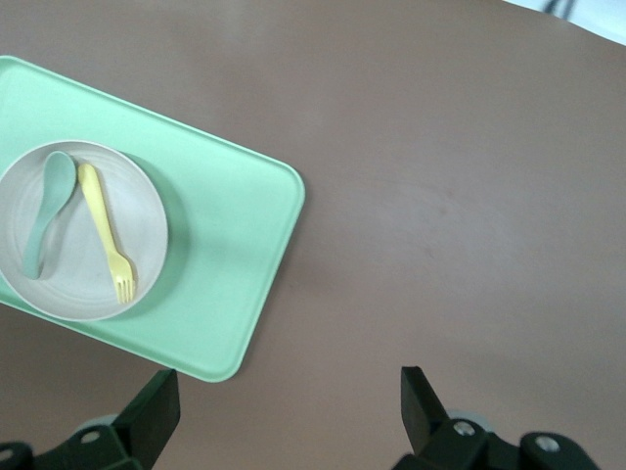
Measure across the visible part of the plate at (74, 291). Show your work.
Actual size ≈ 20.0 cm
Opposite edges: (84, 141), (84, 320)
Size in the image = 320 - 141 = 179 px
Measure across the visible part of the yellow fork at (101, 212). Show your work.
Actual size ≈ 16.0 cm
Opposite edges: (85, 164), (130, 300)
Size in the image = √((130 - 85)² + (300 - 164)²) = 143 px
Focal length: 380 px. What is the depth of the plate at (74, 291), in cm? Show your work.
Depth = focal length · actual size / size in the image = 380 · 20.0 / 179 = 42.5 cm
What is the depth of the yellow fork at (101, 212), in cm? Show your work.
Depth = focal length · actual size / size in the image = 380 · 16.0 / 143 = 42.5 cm
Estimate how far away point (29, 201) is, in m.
0.422
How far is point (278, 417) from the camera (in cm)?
44.8
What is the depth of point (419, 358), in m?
0.439
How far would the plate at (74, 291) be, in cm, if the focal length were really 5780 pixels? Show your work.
Depth = focal length · actual size / size in the image = 5780 · 20.0 / 179 = 645.8 cm
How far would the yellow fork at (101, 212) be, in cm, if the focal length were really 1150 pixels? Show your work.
Depth = focal length · actual size / size in the image = 1150 · 16.0 / 143 = 128.7 cm
